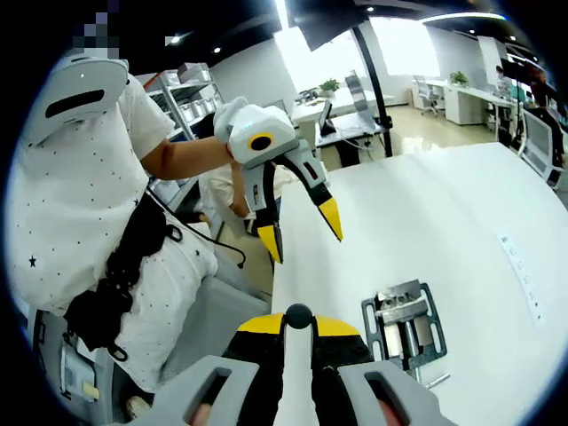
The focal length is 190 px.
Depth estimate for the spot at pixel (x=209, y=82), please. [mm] It's about 2143 mm away.
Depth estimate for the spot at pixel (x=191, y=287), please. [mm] That's 251 mm.
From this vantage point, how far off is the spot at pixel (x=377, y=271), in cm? I'd estimate 35.4 cm.
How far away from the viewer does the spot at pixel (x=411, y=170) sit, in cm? I'd estimate 53.4 cm.
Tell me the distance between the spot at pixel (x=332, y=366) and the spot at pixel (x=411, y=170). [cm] approx 66.1 cm
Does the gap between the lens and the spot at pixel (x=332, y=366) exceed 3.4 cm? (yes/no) yes
